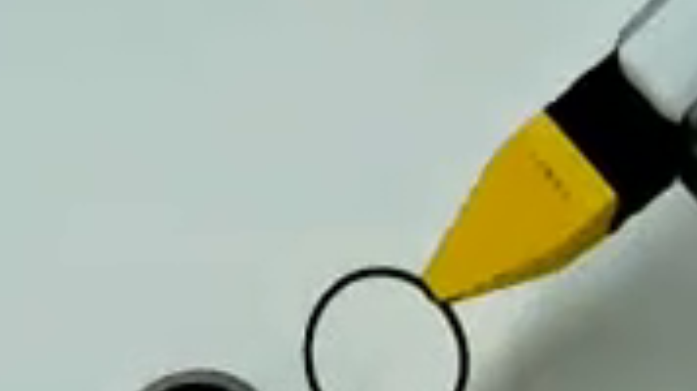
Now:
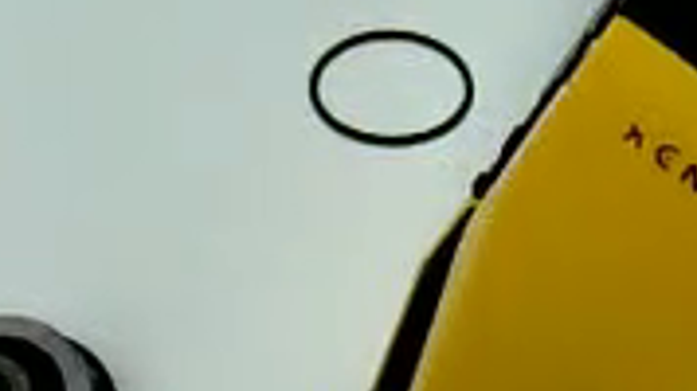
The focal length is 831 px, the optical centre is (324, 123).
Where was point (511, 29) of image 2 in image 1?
hidden
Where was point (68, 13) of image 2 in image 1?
[279, 138]
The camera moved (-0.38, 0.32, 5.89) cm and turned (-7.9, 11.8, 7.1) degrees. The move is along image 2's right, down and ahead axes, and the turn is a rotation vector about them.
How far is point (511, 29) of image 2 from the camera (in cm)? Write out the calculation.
Same point in image 1: hidden, so can't triangulate
Estimated depth ≈ 24.0 cm
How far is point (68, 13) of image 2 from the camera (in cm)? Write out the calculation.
Same point in image 1: (279, 138)
Lens distortion: too large to triangulate
Estimated depth ≈ 25.7 cm
